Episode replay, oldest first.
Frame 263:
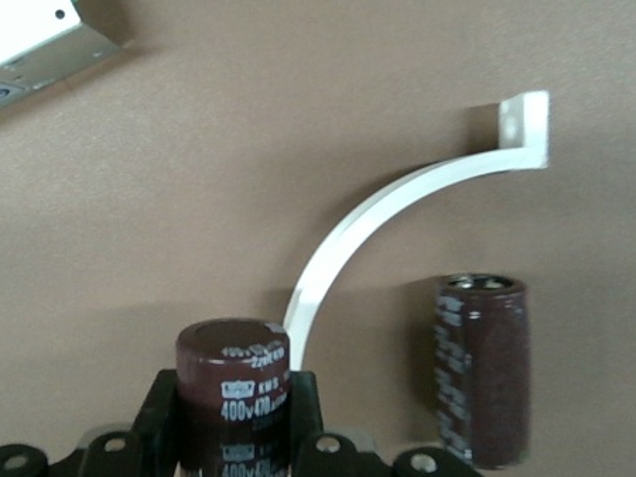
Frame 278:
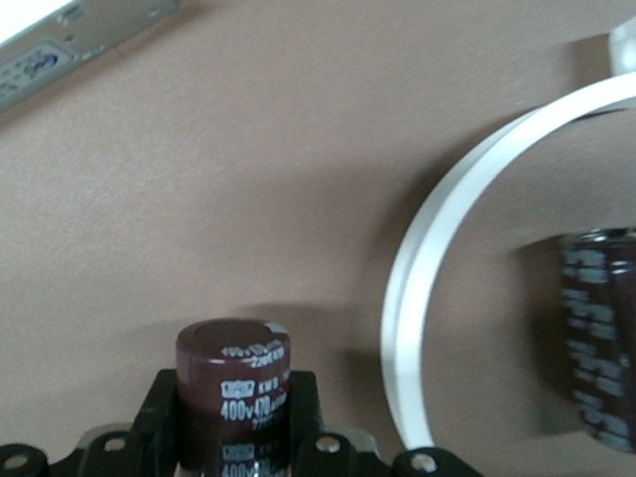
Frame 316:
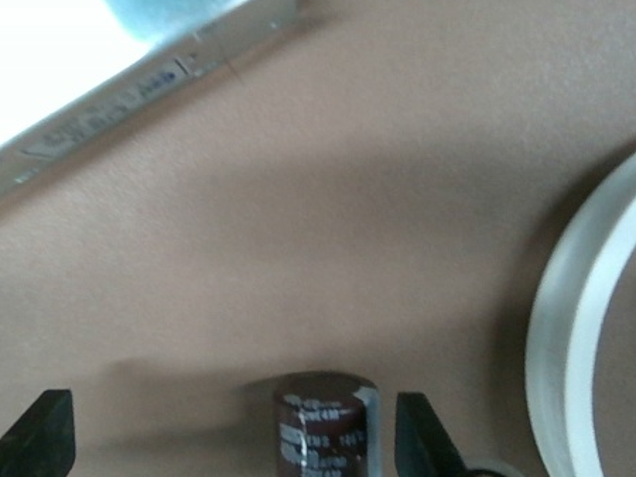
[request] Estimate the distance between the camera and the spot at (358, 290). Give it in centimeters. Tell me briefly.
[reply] Close to 17.1 centimetres.
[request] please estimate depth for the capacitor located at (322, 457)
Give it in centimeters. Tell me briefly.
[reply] 14.6 centimetres from the camera.
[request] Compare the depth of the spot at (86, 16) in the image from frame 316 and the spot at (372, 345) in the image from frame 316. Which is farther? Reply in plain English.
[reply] The spot at (372, 345) in the image from frame 316, I'd say.
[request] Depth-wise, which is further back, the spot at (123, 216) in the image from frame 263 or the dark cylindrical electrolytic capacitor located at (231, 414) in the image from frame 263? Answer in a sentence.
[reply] It would be the spot at (123, 216) in the image from frame 263.
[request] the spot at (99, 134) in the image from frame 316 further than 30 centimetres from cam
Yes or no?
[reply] No.
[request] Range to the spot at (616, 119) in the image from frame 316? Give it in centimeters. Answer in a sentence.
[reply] It's 17.1 centimetres away.
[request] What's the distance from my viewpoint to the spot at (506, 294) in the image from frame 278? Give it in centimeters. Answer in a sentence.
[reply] It's roughly 18.6 centimetres from the lens.
